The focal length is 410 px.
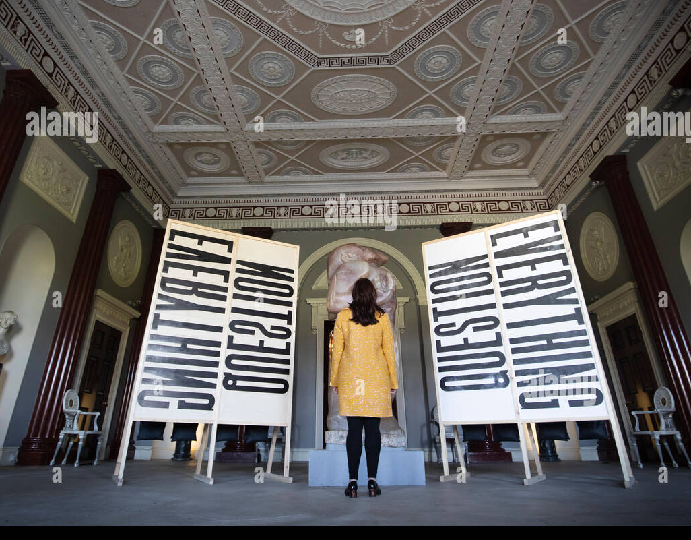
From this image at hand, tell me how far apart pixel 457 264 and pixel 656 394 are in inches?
142

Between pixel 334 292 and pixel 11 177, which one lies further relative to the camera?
pixel 11 177

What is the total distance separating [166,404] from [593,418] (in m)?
3.19

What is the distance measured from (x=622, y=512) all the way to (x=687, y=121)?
543cm

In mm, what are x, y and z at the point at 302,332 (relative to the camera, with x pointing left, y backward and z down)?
(849, -8464, 1225)

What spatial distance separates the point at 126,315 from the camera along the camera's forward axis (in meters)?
7.80

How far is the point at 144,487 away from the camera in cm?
295

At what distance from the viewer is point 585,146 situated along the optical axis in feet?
23.9

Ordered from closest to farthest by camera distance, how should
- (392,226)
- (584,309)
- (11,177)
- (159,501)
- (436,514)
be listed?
1. (436,514)
2. (159,501)
3. (584,309)
4. (11,177)
5. (392,226)

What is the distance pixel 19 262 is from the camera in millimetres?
6059

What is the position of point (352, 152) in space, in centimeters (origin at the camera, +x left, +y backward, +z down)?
(-15, -820, -239)

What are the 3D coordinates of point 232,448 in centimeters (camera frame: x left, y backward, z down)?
(195, -749, 308)

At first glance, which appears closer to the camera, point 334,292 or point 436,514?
point 436,514

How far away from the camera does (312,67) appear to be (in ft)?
20.5

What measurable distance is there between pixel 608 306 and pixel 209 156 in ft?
25.9

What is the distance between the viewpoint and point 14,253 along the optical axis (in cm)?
603

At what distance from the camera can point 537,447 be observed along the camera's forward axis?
3.06 meters

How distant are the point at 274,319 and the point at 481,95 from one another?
17.3 ft

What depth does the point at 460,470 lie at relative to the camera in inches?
132

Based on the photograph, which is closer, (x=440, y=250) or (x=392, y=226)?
(x=440, y=250)

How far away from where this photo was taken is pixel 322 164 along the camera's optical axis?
8.56 meters

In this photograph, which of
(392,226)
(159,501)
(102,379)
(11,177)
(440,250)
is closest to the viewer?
(159,501)

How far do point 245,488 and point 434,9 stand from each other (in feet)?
19.4
